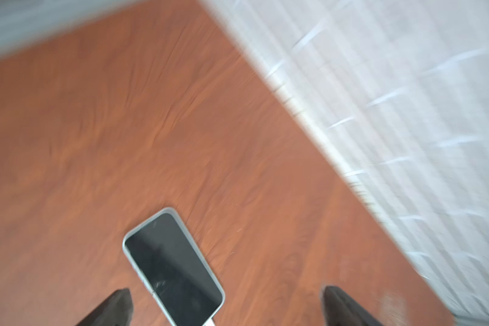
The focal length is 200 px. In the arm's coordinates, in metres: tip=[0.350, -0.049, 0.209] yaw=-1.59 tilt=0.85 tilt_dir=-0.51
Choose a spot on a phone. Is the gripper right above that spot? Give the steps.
Phone: pixel (163, 253)
Where the gripper would land: (156, 255)
Error right in the picture ≈ 0.008 m
Error up in the picture ≈ 0.002 m
Picture right, in the arm's axes = (cos(yaw), sin(yaw)) = (cos(-1.59), sin(-1.59)) = (-0.019, -1.000)
Picture up, in the arm's axes = (-sin(yaw), cos(yaw)) = (1.000, -0.019)
Move = error right · picture right + error up · picture up = 0.008 · (-0.019, -1.000) + 0.002 · (1.000, -0.019) = (0.002, -0.008) m
Target = tip + move = (0.350, -0.049) + (0.002, -0.008) = (0.352, -0.057) m
Length of the move = √(0.002² + (-0.008)²) = 0.008 m
Lined up (within 0.02 m)? 0.008 < 0.02, so yes
